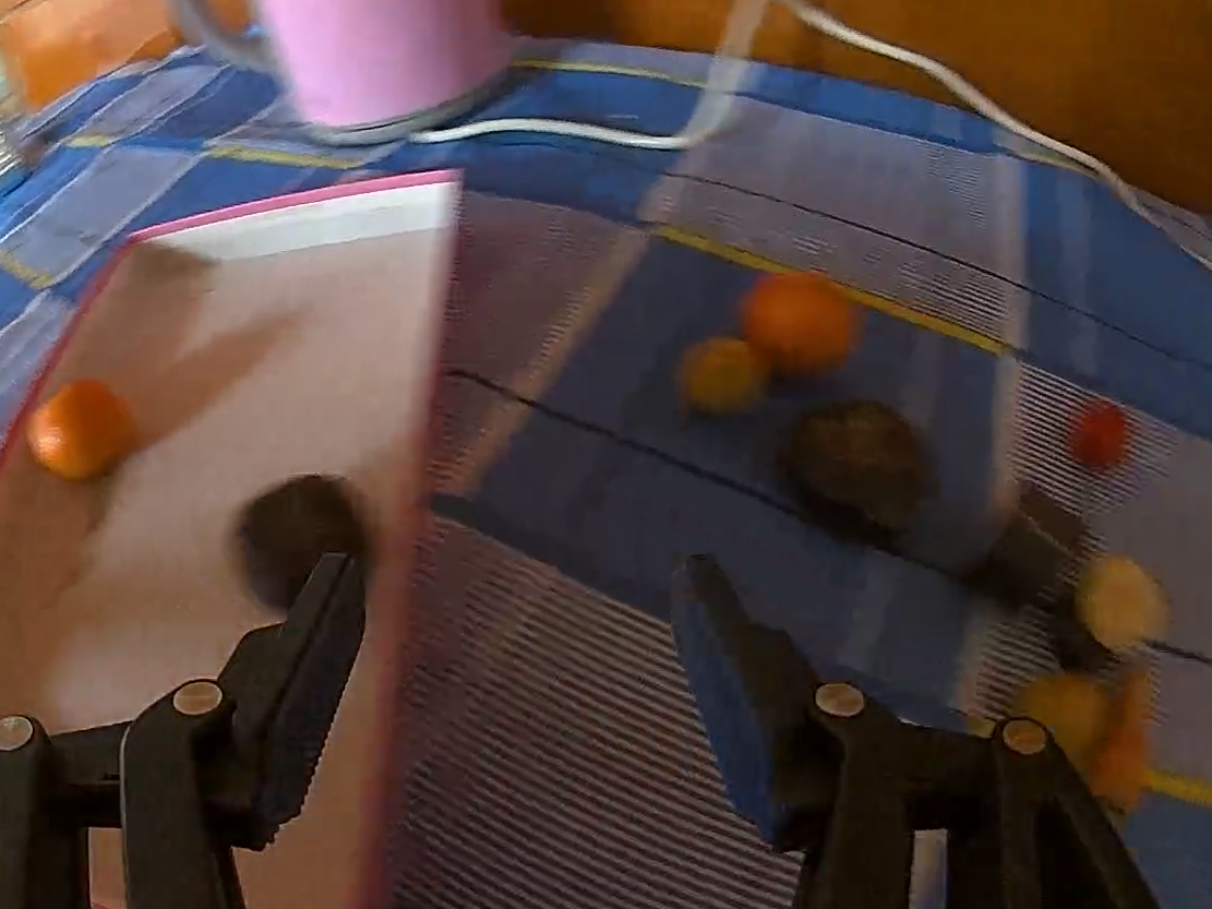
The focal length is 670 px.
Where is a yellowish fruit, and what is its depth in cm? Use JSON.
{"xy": [721, 374], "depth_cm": 21.4}
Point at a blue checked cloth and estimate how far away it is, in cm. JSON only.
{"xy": [585, 718], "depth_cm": 16.3}
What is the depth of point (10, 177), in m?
0.546
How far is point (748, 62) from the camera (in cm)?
39.9
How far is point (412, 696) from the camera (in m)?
0.171
